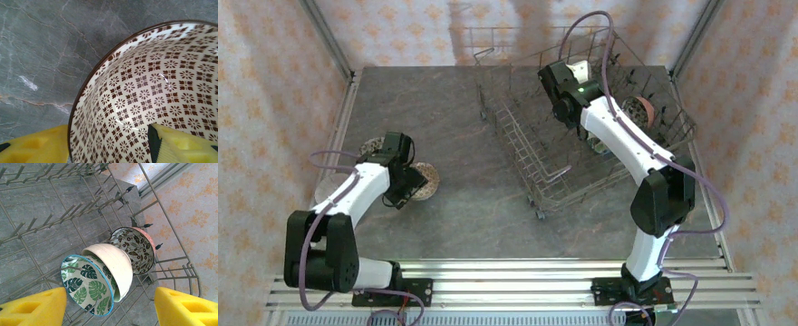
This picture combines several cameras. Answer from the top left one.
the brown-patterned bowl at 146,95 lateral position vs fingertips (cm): right by 3.3
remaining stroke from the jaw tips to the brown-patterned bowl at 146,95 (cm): 3.2
